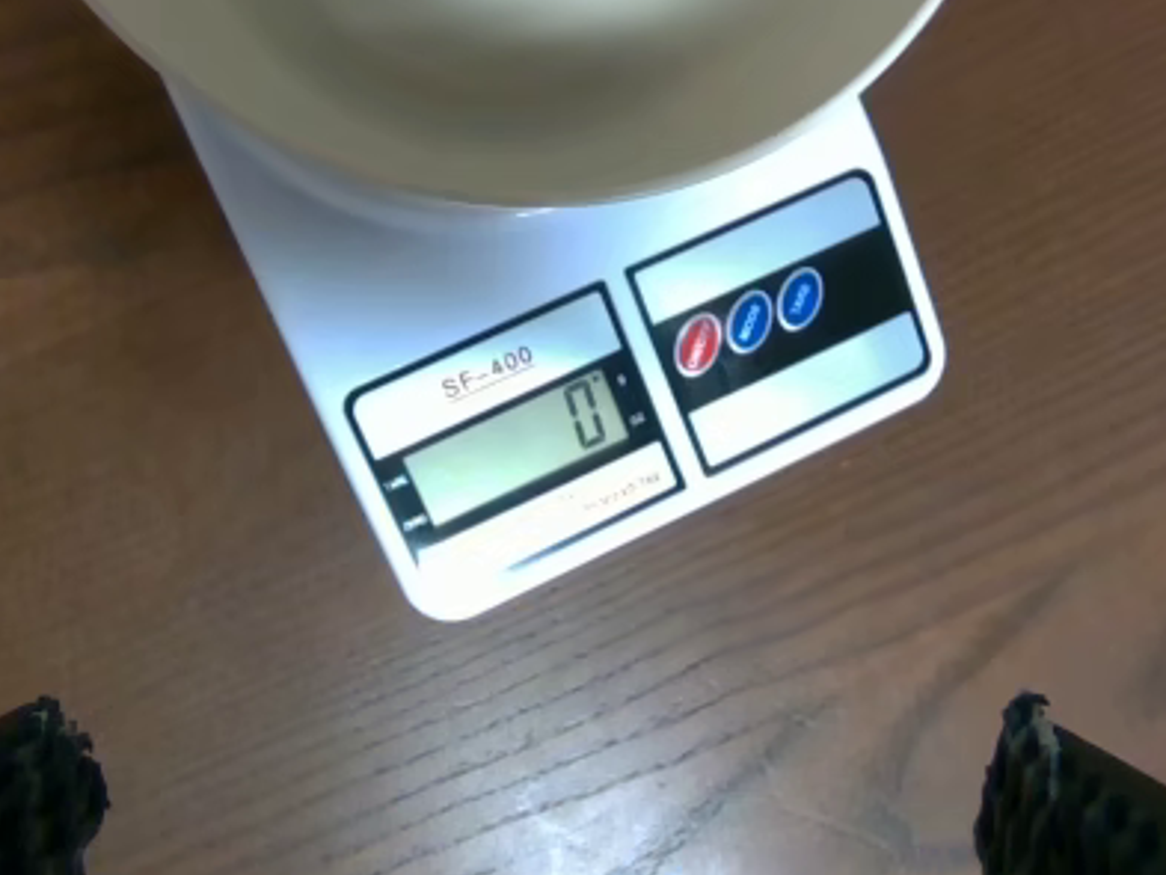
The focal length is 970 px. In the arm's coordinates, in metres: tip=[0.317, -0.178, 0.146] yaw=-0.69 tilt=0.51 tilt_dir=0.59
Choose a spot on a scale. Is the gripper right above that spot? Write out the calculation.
Scale: pixel (577, 363)
Where the gripper would land: (450, 588)
Error right in the picture ≈ 0.029 m
Error up in the picture ≈ 0.054 m
Picture right, in the arm's axes = (cos(yaw), sin(yaw)) = (cos(-0.69), sin(-0.69)) = (0.771, -0.637)
Picture up, in the arm's axes = (-sin(yaw), cos(yaw)) = (0.637, 0.771)
Move = error right × picture right + error up × picture up = 0.029 × (0.771, -0.637) + 0.054 × (0.637, 0.771) = (0.057, 0.023) m
Goal = tip + move = (0.317, -0.178) + (0.057, 0.023) = (0.374, -0.155) m
Distance to move = √(0.057² + 0.023²) = 0.061 m
Lined up (within 0.02 m)? 0.061 ≥ 0.02, so no
